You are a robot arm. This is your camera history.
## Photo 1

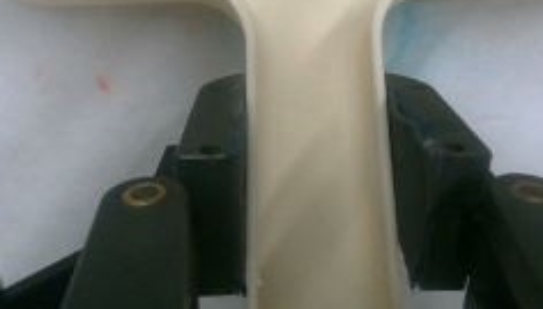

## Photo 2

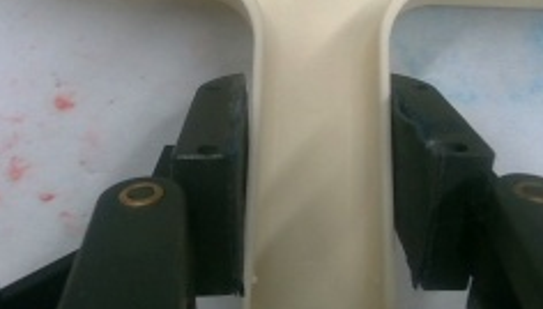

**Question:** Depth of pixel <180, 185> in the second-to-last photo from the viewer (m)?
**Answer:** ~0.072 m

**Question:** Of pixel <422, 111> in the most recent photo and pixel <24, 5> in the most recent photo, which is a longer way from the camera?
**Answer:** Pixel <24, 5> in the most recent photo

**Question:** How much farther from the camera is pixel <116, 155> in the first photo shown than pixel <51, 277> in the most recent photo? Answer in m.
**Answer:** 0.050 m

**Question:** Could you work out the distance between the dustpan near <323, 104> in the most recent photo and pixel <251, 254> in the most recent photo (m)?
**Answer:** ~0.033 m

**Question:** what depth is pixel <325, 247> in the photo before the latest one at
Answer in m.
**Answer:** ~0.098 m

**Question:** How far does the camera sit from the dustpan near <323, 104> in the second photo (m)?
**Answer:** ~0.102 m

